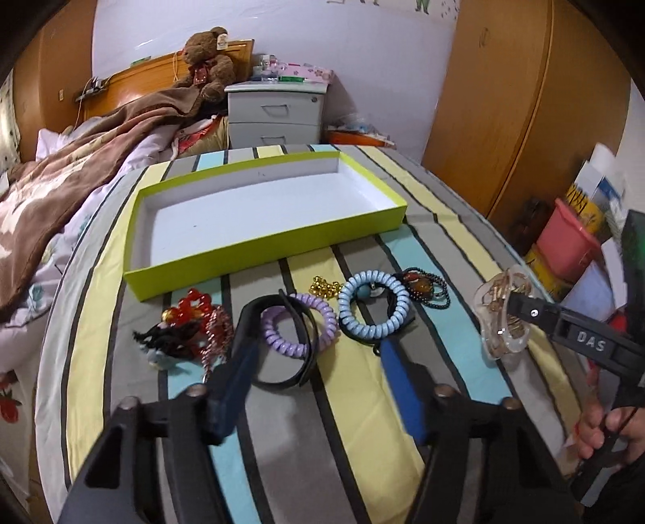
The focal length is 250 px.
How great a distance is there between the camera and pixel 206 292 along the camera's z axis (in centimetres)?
18.6

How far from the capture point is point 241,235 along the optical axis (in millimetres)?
232

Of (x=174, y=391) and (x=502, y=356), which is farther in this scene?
(x=502, y=356)

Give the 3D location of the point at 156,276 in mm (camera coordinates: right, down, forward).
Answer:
(-126, 0, 162)

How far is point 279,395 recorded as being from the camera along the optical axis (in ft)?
0.462

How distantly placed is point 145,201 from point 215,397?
0.908 ft

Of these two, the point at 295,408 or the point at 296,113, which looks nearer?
the point at 295,408

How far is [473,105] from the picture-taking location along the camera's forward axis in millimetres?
669

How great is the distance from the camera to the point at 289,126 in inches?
33.70

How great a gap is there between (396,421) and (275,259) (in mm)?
161

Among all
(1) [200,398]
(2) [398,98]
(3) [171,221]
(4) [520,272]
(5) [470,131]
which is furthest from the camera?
(2) [398,98]

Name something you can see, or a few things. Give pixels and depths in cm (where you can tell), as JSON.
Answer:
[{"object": "black band", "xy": [282, 381]}, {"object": "brown blanket", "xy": [81, 173]}, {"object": "wooden wardrobe", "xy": [524, 101]}, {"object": "dark bead bracelet", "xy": [423, 286]}, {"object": "lime-green shallow box", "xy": [258, 250], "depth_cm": 19.6}, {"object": "purple coil tie", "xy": [298, 329]}]

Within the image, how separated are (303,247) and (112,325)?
0.185 m

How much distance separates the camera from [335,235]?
0.746 feet

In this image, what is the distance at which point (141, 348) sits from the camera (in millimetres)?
126

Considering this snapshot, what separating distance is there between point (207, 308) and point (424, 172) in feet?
1.450

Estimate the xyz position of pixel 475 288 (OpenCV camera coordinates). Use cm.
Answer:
(16.4, 1.2, 22.3)

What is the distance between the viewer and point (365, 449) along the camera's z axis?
0.122 meters
